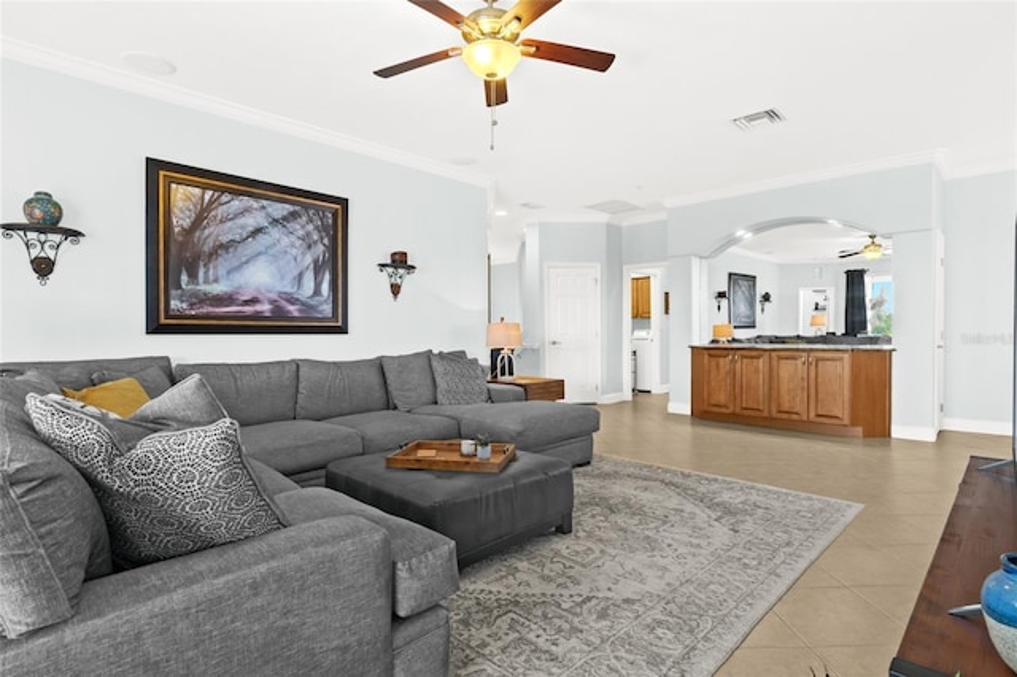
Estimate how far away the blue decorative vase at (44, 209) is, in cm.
305.3
